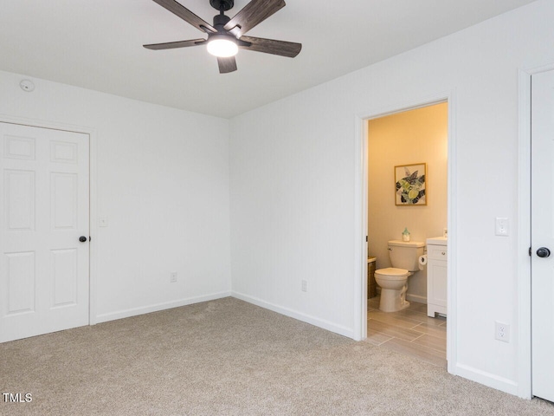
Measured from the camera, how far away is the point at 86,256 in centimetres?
367

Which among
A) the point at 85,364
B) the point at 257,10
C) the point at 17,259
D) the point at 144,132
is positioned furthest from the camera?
the point at 144,132

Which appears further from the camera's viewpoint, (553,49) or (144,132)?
(144,132)

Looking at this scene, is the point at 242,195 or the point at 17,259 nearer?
the point at 17,259

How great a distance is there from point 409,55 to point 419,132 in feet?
6.10

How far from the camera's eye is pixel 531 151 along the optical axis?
216cm

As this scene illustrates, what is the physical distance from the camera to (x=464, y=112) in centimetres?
246

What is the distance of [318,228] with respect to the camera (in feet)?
11.8

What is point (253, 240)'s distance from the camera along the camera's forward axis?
4418 millimetres

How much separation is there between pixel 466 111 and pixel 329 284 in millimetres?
1905

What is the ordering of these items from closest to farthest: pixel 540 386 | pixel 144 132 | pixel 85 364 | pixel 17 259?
1. pixel 540 386
2. pixel 85 364
3. pixel 17 259
4. pixel 144 132

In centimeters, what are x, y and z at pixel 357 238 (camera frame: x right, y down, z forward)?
(72, 27, 317)

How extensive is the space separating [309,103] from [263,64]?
2.59 feet

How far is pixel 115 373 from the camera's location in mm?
2572

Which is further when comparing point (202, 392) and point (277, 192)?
point (277, 192)

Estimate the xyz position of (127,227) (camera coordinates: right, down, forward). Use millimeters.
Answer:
(-1647, 215, 3939)

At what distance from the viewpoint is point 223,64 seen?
233 centimetres

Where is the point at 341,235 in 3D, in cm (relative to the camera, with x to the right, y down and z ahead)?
(60, 26, 335)

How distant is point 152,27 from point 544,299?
9.95ft

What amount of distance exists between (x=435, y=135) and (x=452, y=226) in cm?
217

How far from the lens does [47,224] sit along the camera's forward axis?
11.3ft

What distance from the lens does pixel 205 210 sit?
4.59 metres

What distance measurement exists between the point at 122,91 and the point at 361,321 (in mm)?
3288
